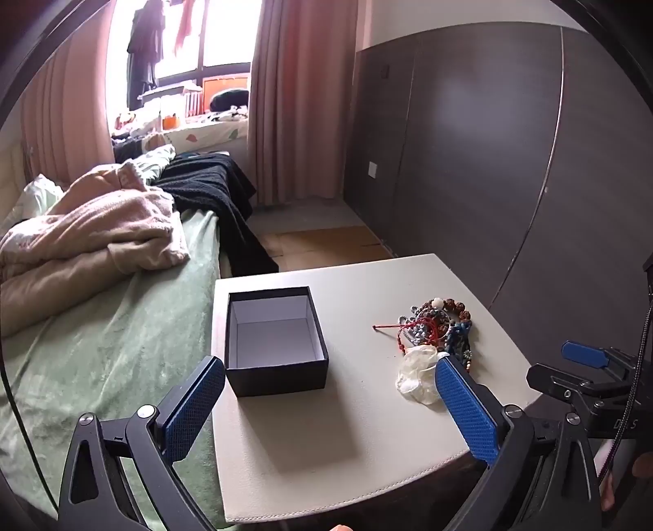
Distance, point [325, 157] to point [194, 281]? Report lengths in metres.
1.416 metres.
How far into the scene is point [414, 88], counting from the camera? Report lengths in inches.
32.3 inches.
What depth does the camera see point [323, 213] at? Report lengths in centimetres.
164.7 centimetres.
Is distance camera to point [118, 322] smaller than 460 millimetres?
Yep.
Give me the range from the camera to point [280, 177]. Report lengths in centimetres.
151.1 centimetres.
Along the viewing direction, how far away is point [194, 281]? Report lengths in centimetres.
40.0 centimetres.
